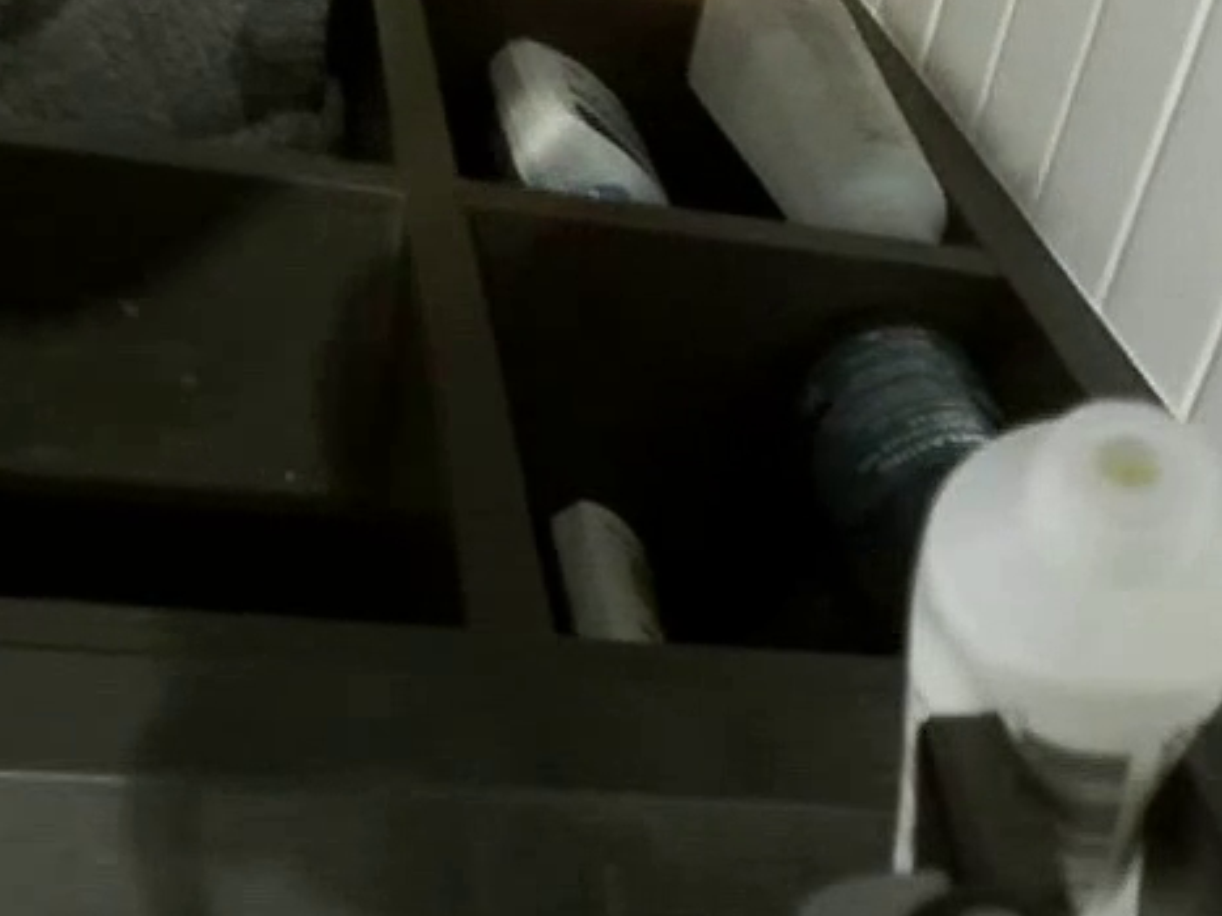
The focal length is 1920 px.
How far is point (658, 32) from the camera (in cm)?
86.6
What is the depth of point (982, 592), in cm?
15.0
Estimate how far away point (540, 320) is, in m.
0.639
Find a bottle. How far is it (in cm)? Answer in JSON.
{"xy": [786, 82], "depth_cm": 77.5}
